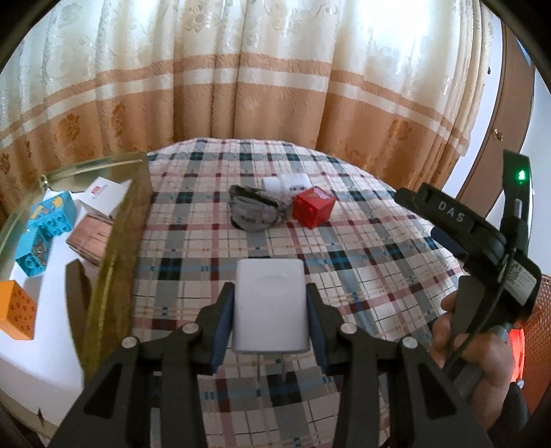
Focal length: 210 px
Q1. To slide the gold-rimmed tray at (117, 248) away from the centre of the photo, which side of it should you push on, right or left?
(A) left (B) right
A1. B

Q2. If this photo were flipped upside down, would the white charger appear above the red cube at (313, 211)?
(A) no (B) yes
A2. B

Q3. Rotate this image 180 degrees: would the white charger then appear lower than the red cube at (313, 211)?
(A) no (B) yes
A3. A

